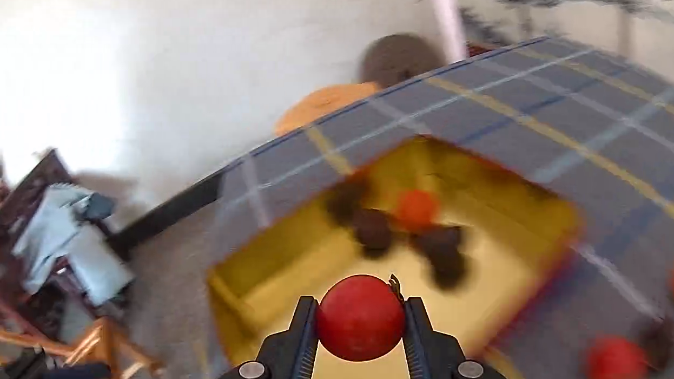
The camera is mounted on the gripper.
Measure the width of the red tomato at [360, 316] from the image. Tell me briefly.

The width across the red tomato at [360, 316] works out to 2.8 cm.

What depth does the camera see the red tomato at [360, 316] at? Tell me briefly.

The range from the camera to the red tomato at [360, 316] is 10.1 cm.

